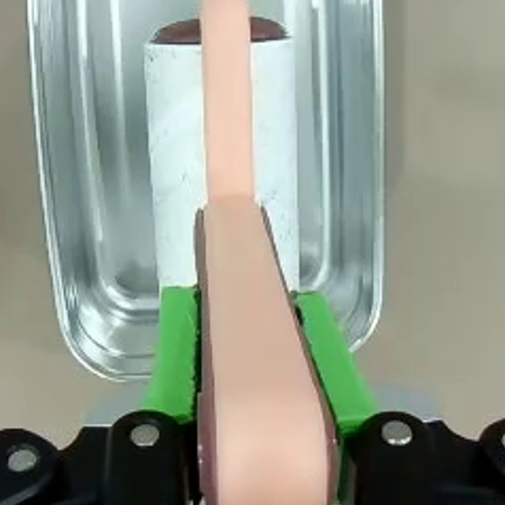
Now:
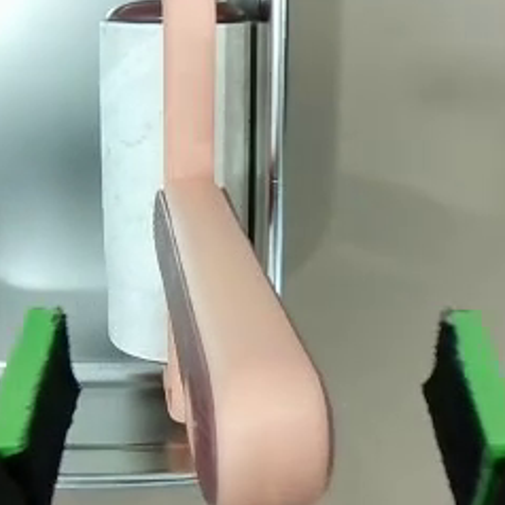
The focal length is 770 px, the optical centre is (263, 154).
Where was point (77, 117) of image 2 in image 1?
hidden
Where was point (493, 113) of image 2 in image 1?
out of view
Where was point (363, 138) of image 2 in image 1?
[425, 110]
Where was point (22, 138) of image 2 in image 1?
hidden
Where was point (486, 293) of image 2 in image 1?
out of view
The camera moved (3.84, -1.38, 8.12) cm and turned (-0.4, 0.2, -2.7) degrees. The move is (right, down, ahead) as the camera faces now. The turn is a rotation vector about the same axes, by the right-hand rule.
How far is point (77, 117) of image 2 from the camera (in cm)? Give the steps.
Match in image 1: hidden, so can't triangulate
Estimated depth: about 24.7 cm
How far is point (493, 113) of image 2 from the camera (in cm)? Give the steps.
Match in image 1: out of view, so can't triangulate
Estimated depth: about 26.5 cm
